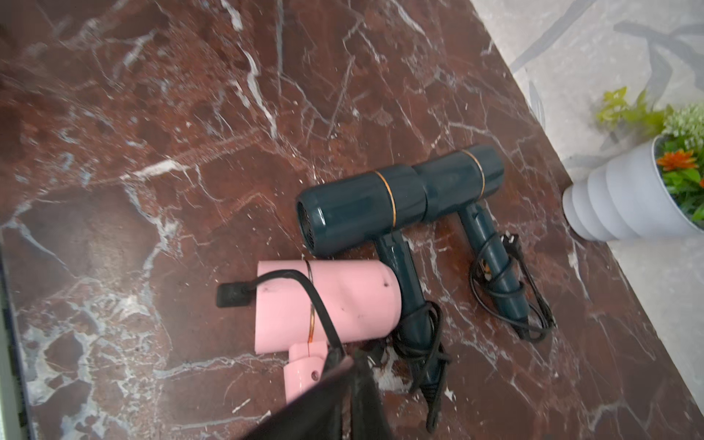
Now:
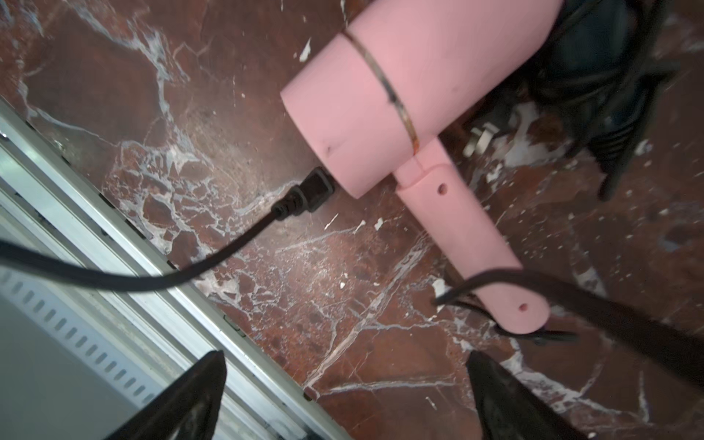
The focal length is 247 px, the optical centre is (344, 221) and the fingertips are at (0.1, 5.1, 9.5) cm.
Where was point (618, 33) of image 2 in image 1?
[427, 332]
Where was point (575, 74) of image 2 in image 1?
[411, 345]
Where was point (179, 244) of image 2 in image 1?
[61, 396]
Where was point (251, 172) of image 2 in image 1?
[191, 339]
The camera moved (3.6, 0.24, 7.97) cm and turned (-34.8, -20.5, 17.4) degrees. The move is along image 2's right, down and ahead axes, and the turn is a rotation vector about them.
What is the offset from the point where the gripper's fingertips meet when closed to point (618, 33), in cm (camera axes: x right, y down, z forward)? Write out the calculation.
Same point in image 1: (427, 332)
Lens distortion: small, but non-square pixels can throw off triangulation
Depth by eye ≈ 11.0 cm
Right of the camera ≈ 12.2 cm
Down from the camera ≈ -7.8 cm
From the fingertips = (right, down, depth) - fingertips = (12.2, -7.8, 11.0) - (0.1, 5.1, 9.5) = (12.1, -12.9, 1.5) cm
If I closed now, would that point be between the fingertips? no
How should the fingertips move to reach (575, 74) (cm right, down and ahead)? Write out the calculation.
Same point in image 1: (411, 345)
Lens distortion: small, but non-square pixels can throw off triangulation
Depth by eye ≈ 12.1 cm
Right of the camera ≈ 11.4 cm
Down from the camera ≈ -6.8 cm
From the fingertips = (right, down, depth) - fingertips = (11.4, -6.8, 12.1) - (0.1, 5.1, 9.5) = (11.3, -11.9, 2.6) cm
If I closed now, would that point be between the fingertips? no
